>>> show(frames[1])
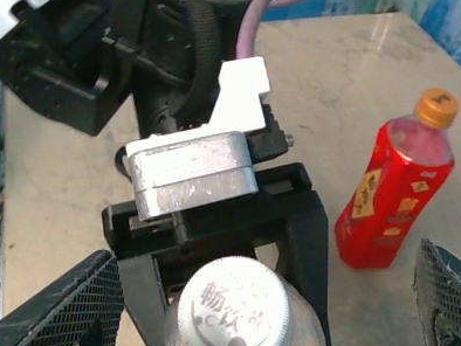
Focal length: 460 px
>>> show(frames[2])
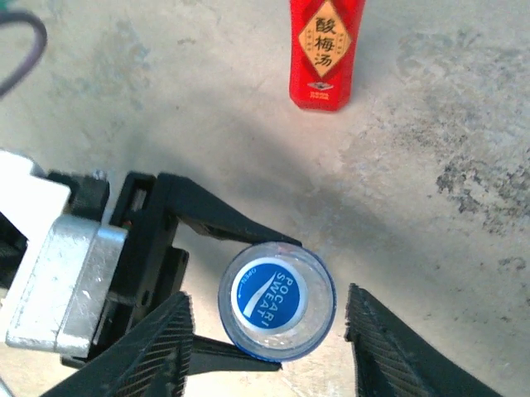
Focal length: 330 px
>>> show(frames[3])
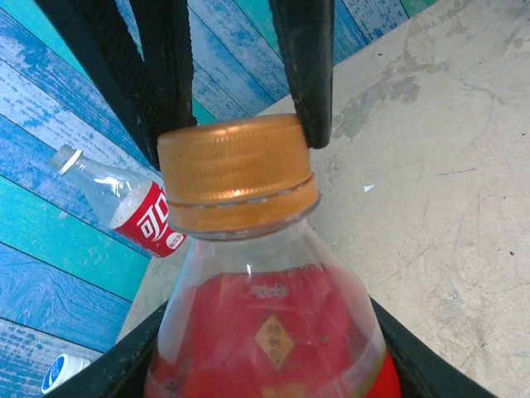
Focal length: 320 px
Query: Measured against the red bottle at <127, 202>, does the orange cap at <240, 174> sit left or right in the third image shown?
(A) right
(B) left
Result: A
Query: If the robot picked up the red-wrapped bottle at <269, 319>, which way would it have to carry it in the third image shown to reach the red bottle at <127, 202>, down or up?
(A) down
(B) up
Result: B
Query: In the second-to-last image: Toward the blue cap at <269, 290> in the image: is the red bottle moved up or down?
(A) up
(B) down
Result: B
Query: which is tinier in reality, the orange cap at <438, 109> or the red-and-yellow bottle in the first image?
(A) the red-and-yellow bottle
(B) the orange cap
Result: B
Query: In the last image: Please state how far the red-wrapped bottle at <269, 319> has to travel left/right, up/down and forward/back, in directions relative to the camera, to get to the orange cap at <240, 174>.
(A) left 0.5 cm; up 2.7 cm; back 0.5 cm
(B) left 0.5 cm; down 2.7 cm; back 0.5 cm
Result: A
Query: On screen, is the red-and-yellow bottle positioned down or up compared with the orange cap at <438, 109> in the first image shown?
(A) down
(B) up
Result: A
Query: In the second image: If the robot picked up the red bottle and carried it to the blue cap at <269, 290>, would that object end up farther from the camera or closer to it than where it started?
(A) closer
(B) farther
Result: A
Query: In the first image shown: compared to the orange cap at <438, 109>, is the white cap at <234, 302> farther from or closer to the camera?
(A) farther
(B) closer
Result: B
